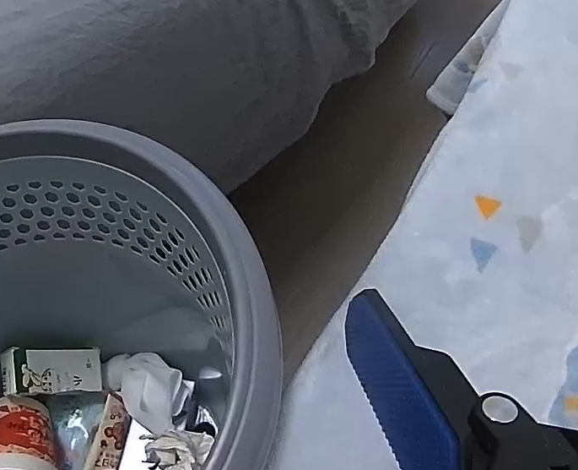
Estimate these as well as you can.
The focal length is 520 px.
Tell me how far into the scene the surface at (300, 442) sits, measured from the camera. 18.8 cm
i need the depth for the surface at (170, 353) 39.5 cm
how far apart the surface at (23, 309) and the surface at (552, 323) 34.5 cm
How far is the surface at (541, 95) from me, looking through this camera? 31.4 cm
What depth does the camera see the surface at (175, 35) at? 39.2 cm
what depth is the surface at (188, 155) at 47.0 cm
